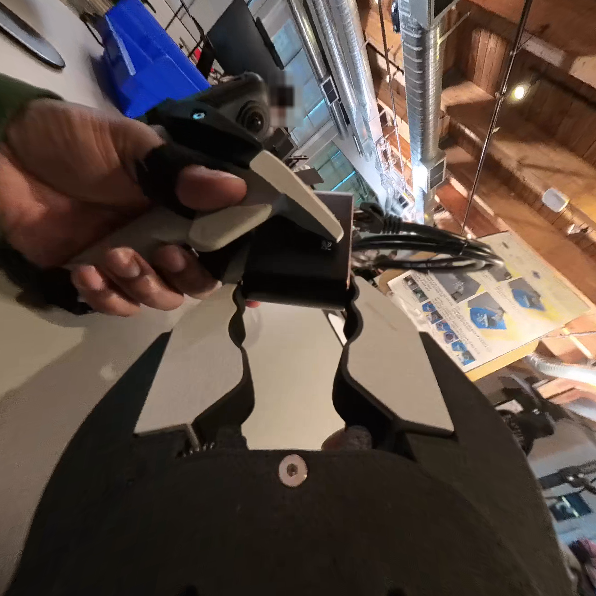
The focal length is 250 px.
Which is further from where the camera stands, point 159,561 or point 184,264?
point 184,264

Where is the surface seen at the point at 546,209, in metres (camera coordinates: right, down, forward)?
(3.563, -1.266, 3.586)

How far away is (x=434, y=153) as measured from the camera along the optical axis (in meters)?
3.842

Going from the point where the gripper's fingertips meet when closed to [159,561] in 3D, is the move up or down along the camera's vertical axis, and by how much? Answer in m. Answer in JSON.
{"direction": "down", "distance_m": 0.050}

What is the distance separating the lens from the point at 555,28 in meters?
1.931

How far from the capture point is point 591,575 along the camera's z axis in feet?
8.190

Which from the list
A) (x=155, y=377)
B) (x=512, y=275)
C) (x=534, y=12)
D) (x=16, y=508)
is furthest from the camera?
(x=534, y=12)

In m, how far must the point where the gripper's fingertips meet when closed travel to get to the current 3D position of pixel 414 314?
0.597

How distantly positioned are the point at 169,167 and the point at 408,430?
0.442 feet

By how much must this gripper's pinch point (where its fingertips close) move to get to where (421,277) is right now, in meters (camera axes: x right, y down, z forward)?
(0.337, -0.047, 0.536)

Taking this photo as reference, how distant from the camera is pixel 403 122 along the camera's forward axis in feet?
16.104

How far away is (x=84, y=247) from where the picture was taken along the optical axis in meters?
0.143

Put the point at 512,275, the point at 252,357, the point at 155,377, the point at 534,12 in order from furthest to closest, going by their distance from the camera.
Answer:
the point at 534,12 > the point at 512,275 > the point at 252,357 > the point at 155,377

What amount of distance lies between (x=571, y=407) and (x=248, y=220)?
6.947 metres

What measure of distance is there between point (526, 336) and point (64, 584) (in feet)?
2.511

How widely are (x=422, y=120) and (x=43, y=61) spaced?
4.154 meters

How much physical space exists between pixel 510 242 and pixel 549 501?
4828 millimetres

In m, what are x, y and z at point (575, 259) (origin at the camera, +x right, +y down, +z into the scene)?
(3.870, -0.543, 3.486)

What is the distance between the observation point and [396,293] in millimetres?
684

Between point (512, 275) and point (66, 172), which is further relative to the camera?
point (512, 275)

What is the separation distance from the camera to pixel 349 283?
4.60 inches

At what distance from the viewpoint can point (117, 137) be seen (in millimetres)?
117

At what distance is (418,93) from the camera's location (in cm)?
297.4

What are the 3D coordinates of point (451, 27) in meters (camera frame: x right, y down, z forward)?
(1.619, -2.857, 2.637)

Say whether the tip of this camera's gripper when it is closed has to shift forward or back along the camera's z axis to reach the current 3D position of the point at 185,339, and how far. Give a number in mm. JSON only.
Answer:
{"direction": "back", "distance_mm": 57}

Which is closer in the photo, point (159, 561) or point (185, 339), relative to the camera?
point (159, 561)

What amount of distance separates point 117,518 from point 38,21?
0.551 meters
